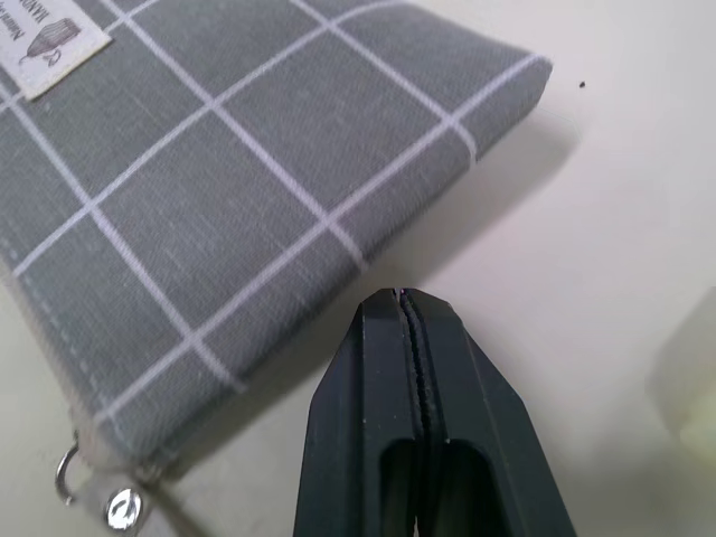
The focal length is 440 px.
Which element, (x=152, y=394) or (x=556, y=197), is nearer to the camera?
(x=152, y=394)

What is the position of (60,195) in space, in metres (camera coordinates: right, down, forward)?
(-0.066, -0.017, 0.099)

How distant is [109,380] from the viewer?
0.260 ft

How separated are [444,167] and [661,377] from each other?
0.208ft

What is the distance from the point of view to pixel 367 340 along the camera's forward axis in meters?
0.073

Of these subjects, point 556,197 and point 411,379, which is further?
point 556,197

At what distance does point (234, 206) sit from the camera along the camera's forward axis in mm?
93

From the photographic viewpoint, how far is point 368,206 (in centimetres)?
9.0

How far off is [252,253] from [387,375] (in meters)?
0.039

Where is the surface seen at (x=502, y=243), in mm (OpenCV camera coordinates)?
(36, -6, 106)

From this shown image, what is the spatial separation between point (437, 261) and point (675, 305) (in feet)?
0.174

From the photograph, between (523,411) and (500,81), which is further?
(500,81)

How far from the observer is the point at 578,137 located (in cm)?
11.4

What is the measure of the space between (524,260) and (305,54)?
0.072 m

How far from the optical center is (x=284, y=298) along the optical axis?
86 millimetres

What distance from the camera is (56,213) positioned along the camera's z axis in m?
0.098

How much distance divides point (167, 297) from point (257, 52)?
0.210 ft

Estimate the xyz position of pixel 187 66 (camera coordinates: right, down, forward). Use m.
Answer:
(-0.041, -0.050, 0.108)

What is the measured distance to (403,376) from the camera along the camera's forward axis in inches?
2.61

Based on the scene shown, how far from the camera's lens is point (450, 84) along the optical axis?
0.098m
